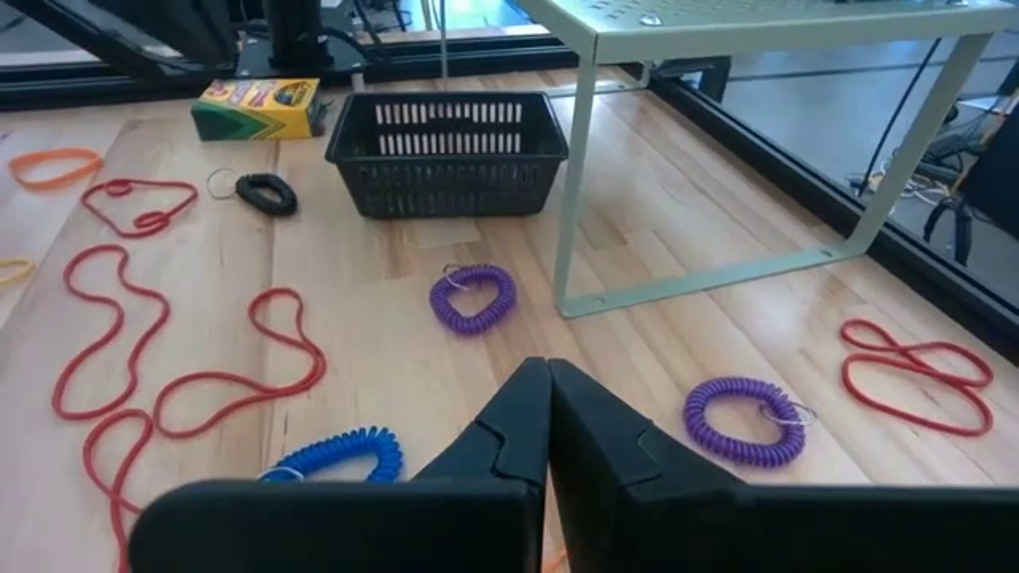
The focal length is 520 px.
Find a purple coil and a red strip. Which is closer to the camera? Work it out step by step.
Purple coil: at (480, 272), depth ≈ 31.6 cm
Red strip: at (911, 363), depth ≈ 27.7 cm
Comparison: 27.7 < 31.6
Closer to the camera: red strip
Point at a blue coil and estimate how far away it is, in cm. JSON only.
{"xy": [366, 440], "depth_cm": 22.6}
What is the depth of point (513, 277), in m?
0.322
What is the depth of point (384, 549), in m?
0.034
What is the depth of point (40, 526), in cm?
20.1
